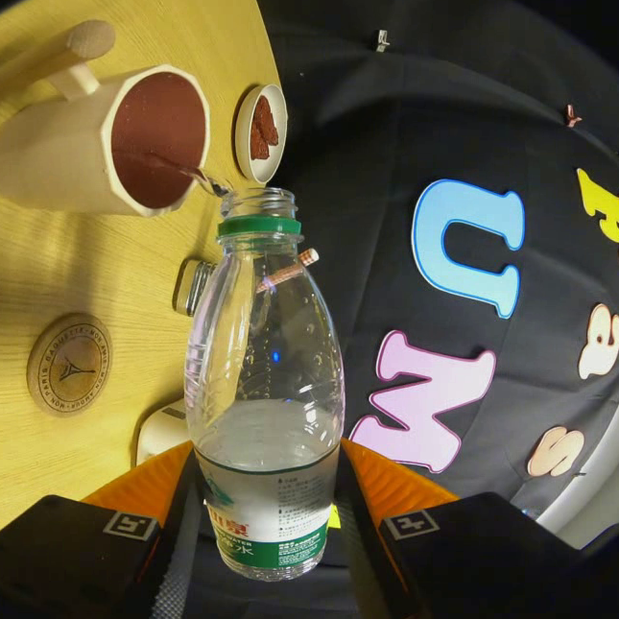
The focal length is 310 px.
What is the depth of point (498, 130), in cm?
55.9
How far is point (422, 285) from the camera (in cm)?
59.7
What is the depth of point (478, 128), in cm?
57.3
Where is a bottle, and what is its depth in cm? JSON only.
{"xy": [266, 373], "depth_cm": 9.9}
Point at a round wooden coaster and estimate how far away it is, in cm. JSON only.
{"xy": [69, 357], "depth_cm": 22.1}
